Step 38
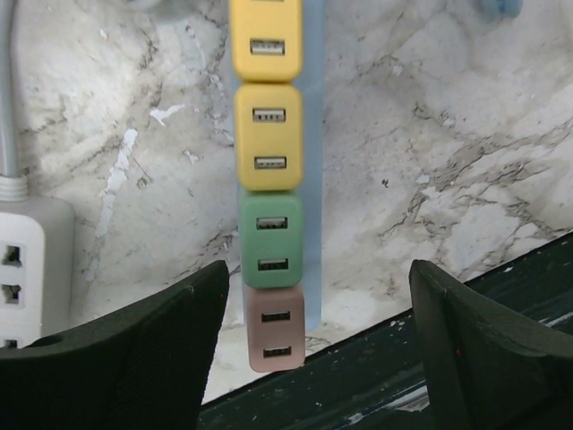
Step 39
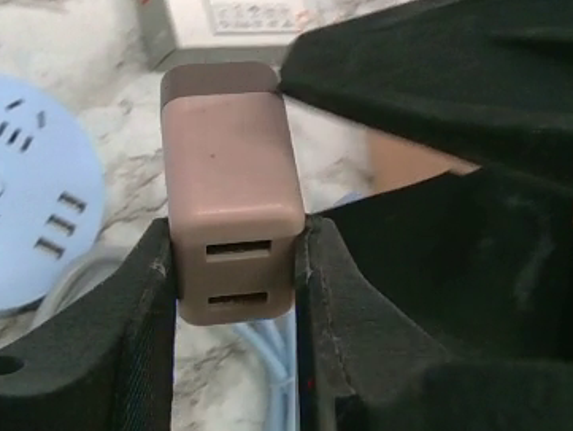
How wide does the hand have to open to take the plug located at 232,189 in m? 0.025 m
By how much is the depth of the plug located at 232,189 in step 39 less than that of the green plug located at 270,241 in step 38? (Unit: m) 0.029 m
